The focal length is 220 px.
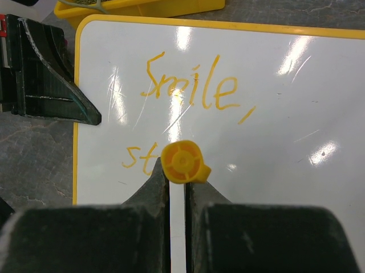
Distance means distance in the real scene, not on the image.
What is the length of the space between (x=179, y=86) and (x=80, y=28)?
0.126 metres

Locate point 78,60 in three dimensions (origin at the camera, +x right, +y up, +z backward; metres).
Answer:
(-0.111, 0.082, -0.239)

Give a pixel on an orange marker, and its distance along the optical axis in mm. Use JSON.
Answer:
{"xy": [181, 161], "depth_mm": 92}

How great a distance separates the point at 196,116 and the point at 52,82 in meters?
0.163

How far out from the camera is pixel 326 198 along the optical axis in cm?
17.8

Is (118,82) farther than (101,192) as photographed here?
No

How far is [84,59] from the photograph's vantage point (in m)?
0.236

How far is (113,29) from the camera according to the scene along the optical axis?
21.8 centimetres

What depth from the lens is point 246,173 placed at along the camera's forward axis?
0.199 meters

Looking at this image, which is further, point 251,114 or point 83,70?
point 83,70

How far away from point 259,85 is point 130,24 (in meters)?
0.133

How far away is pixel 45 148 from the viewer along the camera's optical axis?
0.399 metres

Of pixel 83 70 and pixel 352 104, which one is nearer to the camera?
pixel 352 104

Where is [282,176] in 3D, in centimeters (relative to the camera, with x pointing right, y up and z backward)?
(8.6, -3.4, -18.8)

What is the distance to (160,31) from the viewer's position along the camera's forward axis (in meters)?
0.203

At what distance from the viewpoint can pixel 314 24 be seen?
15.64 inches

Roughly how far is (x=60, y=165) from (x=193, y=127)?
0.926ft

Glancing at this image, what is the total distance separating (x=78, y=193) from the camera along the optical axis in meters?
0.275
